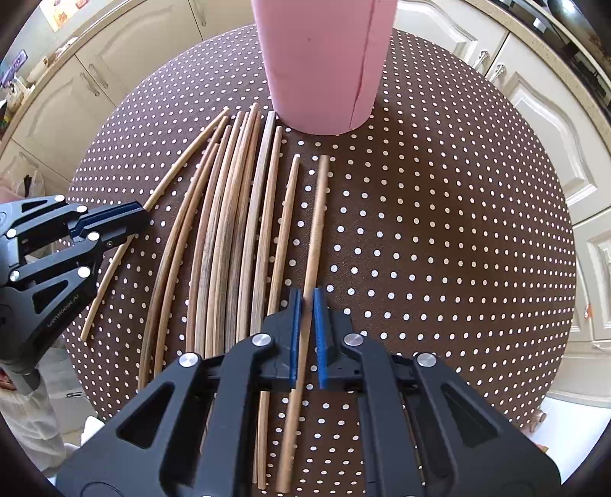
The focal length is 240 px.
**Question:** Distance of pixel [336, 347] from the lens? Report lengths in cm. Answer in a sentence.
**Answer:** As far as I can tell, pixel [336, 347] is 7.9 cm from the camera.

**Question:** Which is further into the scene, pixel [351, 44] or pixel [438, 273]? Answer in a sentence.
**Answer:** Comparing pixel [351, 44] with pixel [438, 273], the object at greater depth is pixel [438, 273].

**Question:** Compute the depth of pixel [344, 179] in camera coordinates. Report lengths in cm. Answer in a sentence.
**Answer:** The estimated depth of pixel [344, 179] from the camera is 13.2 cm.

